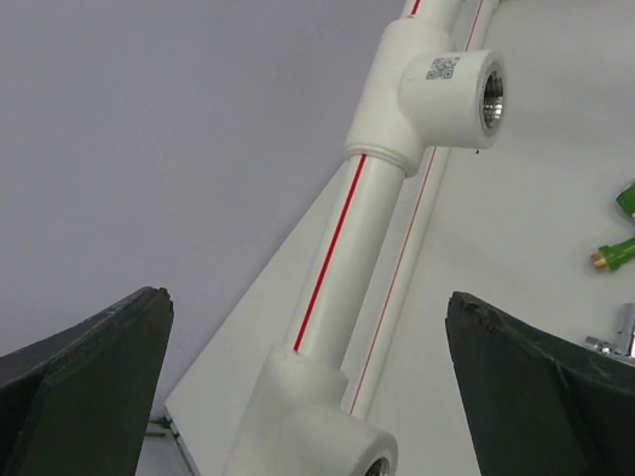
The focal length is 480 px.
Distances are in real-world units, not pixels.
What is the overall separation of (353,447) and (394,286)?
457 millimetres

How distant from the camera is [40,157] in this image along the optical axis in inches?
19.44

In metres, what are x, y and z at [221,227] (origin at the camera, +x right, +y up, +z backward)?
(-0.137, 0.015, -0.681)

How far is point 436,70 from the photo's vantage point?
0.177 m

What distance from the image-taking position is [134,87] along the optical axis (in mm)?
516

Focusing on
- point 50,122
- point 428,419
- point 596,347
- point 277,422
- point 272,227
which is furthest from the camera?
point 272,227

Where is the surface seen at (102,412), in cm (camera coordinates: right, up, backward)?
(-4.6, -3.8, -10.1)

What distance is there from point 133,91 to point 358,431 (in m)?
0.471

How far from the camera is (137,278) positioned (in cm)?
63.8

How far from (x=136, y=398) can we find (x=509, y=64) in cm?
66.1

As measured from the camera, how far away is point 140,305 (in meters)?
0.126

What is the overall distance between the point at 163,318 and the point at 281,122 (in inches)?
21.32

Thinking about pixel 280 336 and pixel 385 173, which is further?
pixel 280 336

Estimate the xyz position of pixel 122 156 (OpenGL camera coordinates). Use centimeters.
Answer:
(-22.4, 9.4, -54.5)

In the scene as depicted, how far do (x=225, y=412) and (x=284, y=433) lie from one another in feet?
1.897

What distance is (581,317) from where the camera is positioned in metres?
0.477

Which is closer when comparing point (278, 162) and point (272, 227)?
point (278, 162)

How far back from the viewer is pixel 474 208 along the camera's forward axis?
23.22 inches

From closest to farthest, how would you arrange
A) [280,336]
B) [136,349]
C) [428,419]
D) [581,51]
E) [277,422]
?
[136,349]
[277,422]
[428,419]
[581,51]
[280,336]

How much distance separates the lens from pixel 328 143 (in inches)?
28.35

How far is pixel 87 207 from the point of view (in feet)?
1.805

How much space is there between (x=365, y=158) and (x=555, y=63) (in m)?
0.535

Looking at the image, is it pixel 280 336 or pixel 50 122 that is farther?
pixel 280 336
